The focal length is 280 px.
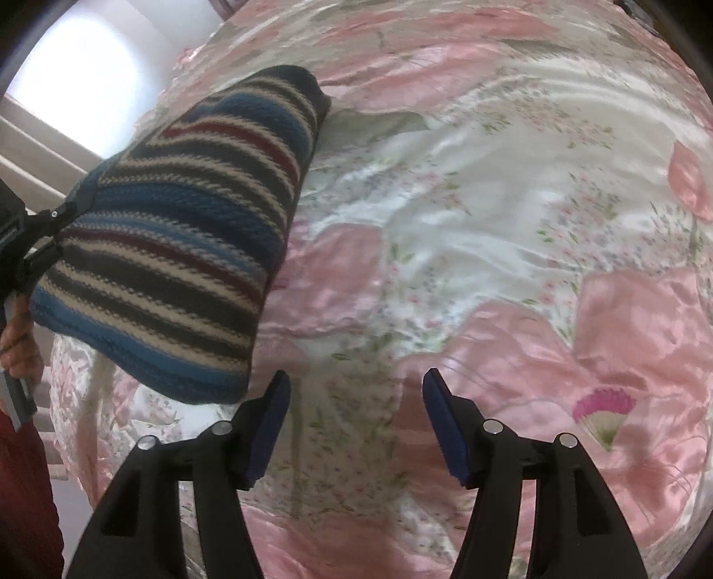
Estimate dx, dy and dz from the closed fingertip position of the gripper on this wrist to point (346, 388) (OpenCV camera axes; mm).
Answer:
(-7, 13, 26)

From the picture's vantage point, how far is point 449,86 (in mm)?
181

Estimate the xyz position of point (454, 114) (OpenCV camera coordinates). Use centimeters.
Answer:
(8.2, -15.7, 17.7)

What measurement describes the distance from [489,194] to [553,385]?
0.399 ft

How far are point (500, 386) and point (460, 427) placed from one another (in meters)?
0.059

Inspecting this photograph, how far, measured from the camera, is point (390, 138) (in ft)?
0.653

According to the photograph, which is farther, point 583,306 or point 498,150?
point 498,150

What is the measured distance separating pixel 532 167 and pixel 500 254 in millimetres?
74

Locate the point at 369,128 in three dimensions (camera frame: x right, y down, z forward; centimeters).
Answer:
(1.2, -15.8, 21.1)

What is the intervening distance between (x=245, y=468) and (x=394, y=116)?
10.33 inches

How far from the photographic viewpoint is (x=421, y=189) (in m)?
0.176

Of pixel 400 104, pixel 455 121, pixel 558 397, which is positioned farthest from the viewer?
pixel 400 104

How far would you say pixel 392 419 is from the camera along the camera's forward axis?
5.47 inches

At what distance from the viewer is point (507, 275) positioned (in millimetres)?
137

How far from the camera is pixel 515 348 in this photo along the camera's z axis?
124 millimetres

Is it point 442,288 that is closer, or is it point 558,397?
point 558,397

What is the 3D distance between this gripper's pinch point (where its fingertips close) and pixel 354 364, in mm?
30

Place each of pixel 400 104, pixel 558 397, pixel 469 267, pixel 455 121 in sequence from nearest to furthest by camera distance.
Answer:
pixel 558 397
pixel 469 267
pixel 455 121
pixel 400 104

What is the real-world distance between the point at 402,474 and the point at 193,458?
4.22 inches

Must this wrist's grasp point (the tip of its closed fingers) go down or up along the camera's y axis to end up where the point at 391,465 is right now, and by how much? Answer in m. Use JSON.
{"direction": "down", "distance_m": 0.051}

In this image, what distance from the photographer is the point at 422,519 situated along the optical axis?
0.110 metres

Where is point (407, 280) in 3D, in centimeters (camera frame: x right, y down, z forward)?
(3.1, -1.4, 16.2)

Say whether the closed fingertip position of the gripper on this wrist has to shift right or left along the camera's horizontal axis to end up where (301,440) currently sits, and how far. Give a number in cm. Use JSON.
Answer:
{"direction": "left", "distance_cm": 3.5}

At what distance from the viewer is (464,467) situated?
0.212 feet

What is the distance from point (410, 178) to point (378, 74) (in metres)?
0.164

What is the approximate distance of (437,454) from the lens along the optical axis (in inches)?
4.79

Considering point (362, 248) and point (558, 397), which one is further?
point (362, 248)
